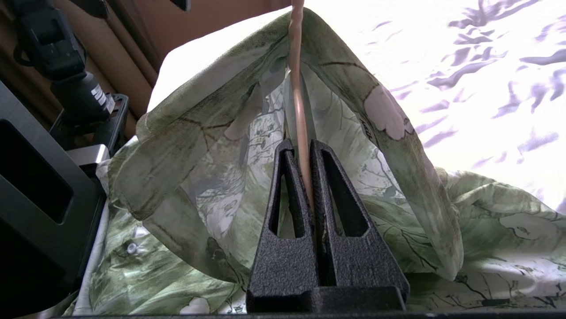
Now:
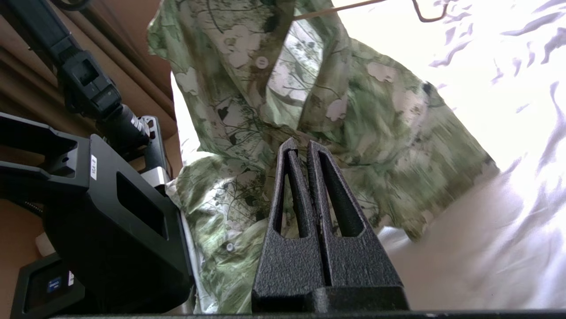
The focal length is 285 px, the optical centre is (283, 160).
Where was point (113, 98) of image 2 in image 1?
[72, 61]
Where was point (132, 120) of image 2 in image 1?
[94, 91]
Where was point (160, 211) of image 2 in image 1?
[71, 191]
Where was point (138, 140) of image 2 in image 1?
[94, 114]
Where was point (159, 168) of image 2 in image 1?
[102, 146]
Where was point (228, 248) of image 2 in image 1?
[129, 249]
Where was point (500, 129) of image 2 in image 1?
[505, 164]
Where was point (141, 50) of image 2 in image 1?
[155, 44]
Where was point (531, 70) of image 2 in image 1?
[556, 102]
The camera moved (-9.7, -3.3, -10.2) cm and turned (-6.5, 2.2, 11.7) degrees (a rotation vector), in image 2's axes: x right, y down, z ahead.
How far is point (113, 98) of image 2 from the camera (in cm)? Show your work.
In image 1: (72, 61)
Lens distortion: small
With the camera's turn undone = (72, 61) rotated by (6.5, -2.2, -11.7) degrees = (25, 70)
Shift in x = 25 − 113 = -88 px
Pixels from centre = 25 − 283 = -258 px
Depth = (focal length × move right − pixels from centre × move ahead) / shift = (285 × (-9.7) − (-258) × (-10.2)) / (-88) = (-2764.5 − 2631.6) / (-88) = -5396.1 / (-88) = 61.3 cm
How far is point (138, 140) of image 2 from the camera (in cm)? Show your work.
In image 1: (94, 114)
Lens distortion: small
With the camera's turn undone = (94, 114) rotated by (6.5, -2.2, -11.7) degrees = (65, 121)
Shift in x = 65 − 138 = -73 px
Pixels from centre = 65 − 283 = -218 px
Depth = (focal length × move right − pixels from centre × move ahead) / shift = (285 × (-9.7) − (-218) × (-10.2)) / (-73) = (-2764.5 − 2223.6) / (-73) = -4988.1 / (-73) = 68.3 cm
